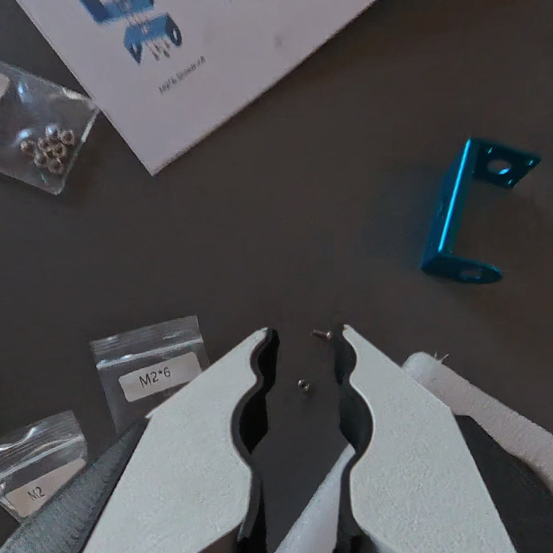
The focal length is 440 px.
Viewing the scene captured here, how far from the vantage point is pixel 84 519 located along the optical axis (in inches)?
2.68

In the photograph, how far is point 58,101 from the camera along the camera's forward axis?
193 millimetres

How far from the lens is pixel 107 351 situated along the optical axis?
16.7cm

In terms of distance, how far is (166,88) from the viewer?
0.193 m

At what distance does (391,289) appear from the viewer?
0.555ft
